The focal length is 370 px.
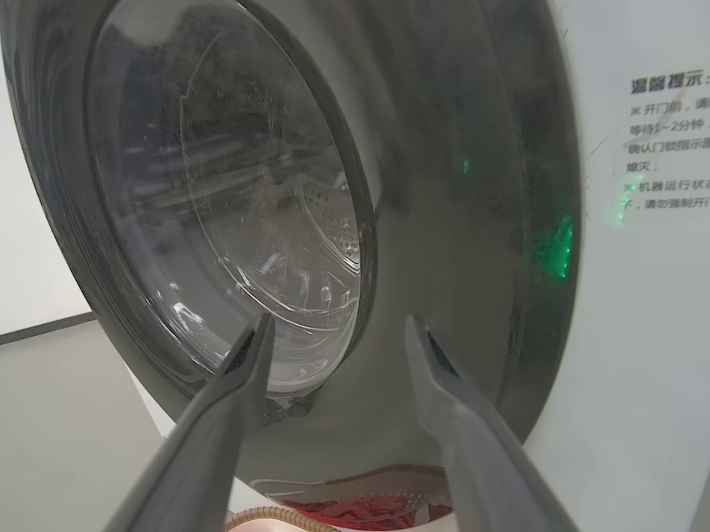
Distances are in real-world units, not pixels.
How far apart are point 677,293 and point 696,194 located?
37 millimetres

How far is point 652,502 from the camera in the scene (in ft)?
0.570

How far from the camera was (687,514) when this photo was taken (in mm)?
167

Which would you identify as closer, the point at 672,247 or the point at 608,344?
the point at 672,247

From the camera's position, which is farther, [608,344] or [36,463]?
[36,463]

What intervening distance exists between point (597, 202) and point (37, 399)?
1229mm

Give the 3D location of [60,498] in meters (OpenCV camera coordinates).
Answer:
(-0.527, 0.418, 0.602)

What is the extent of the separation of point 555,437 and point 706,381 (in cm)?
7.0

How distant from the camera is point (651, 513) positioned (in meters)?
0.176

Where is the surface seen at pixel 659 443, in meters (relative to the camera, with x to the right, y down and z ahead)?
(0.129, 0.076, 0.162)

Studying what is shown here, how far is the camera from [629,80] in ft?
0.410

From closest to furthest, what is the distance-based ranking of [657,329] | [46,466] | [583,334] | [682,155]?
[682,155] < [657,329] < [583,334] < [46,466]

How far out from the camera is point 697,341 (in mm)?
140

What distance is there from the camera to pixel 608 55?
127 mm

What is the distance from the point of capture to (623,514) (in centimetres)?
18.4

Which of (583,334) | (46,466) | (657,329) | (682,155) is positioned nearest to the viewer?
(682,155)

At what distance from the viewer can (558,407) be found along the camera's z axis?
7.32 inches

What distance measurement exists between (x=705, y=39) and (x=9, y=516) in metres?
0.987

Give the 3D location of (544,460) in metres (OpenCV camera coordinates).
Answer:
(0.097, 0.100, 0.196)

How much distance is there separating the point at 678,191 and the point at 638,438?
0.354ft

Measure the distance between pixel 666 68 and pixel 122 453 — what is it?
0.903 m

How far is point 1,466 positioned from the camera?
685 mm

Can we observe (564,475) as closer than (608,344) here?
No
